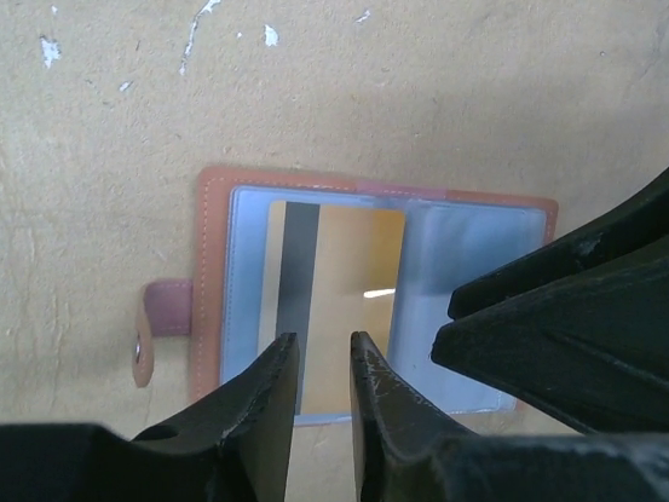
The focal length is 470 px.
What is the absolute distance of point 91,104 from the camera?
0.518 feet

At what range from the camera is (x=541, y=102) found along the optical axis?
208 mm

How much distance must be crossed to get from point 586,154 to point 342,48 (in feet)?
0.42

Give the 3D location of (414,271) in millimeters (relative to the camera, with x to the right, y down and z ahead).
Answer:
(34, 9, 199)

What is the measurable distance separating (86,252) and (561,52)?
21.1cm

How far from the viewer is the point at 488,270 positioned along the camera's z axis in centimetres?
20.9

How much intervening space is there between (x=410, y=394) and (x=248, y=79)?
0.420 ft

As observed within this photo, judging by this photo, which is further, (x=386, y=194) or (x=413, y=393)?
(x=386, y=194)

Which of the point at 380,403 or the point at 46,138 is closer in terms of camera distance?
the point at 380,403

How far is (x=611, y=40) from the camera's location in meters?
0.21

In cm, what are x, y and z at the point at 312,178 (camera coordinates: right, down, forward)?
(-0.8, -2.8, 18.4)

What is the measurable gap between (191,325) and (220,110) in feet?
0.26

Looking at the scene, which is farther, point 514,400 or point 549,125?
point 514,400

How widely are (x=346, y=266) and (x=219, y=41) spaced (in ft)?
0.31

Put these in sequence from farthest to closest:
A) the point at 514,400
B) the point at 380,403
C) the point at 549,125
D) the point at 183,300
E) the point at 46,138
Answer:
the point at 514,400 > the point at 549,125 > the point at 183,300 > the point at 46,138 > the point at 380,403

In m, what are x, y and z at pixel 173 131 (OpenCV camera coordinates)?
(-0.056, -0.042, 0.167)

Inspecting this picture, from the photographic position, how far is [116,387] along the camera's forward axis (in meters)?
0.18

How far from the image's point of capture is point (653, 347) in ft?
0.39

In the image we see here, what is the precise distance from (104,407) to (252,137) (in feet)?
0.38

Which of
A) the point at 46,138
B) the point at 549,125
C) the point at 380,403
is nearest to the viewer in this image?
the point at 380,403

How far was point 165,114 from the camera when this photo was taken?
0.541 feet

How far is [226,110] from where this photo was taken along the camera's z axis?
0.559 feet

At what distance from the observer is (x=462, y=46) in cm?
19.2
